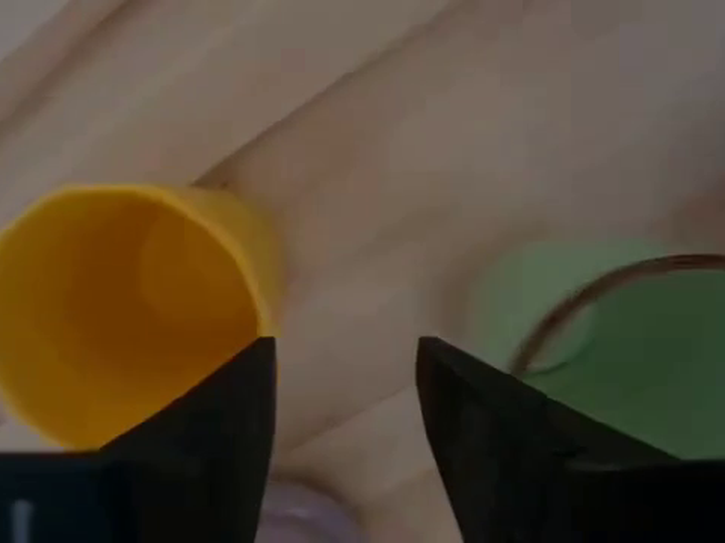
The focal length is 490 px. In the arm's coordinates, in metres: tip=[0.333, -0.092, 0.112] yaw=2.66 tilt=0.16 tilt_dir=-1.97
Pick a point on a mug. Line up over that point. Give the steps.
Mug: pixel (121, 294)
Spot straight below the gripper: (334, 267)
Error right in the picture ~ -0.092 m
Error up in the picture ~ -0.007 m
Picture right, in the arm's axes = (cos(yaw), sin(yaw)) = (cos(2.66), sin(2.66)) = (-0.886, 0.463)
Picture up, in the arm's axes = (-sin(yaw), cos(yaw)) = (-0.463, -0.886)
Move = error right * picture right + error up * picture up = -0.092 * (-0.886, 0.463) + (-0.007) * (-0.463, -0.886) = (0.085, -0.036) m
Target = tip + move = (0.333, -0.092) + (0.085, -0.036) = (0.418, -0.128) m
Length of the move = sqrt(0.085**2 + (-0.036)**2) = 0.092 m
Lined up to begin with (within 0.02 m)? 0.092 >= 0.02, so no
